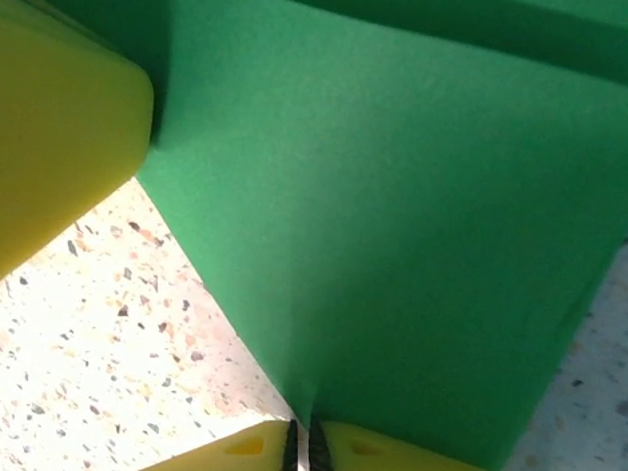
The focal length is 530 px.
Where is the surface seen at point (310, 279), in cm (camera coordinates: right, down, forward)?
(-0.1, 0.7, 7.9)

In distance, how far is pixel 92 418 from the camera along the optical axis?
0.380 feet

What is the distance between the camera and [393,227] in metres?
0.07

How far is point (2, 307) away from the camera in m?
0.11

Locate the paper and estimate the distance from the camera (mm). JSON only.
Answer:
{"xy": [432, 194], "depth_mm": 67}

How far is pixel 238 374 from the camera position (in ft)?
0.30

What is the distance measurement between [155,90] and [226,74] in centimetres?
1.2

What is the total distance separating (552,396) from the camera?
72 mm

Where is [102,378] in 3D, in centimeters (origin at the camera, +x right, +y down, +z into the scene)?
(-4.5, 3.0, 10.9)

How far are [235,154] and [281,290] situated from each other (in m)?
0.02

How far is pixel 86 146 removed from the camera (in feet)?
0.21

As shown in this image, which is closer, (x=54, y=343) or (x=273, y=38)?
(x=273, y=38)

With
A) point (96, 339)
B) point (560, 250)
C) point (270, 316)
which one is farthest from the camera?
point (96, 339)

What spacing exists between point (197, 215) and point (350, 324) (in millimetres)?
29

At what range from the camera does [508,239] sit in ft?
0.22

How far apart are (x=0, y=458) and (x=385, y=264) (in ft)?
0.44

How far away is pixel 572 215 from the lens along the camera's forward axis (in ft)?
0.20

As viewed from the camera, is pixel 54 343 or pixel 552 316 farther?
pixel 54 343
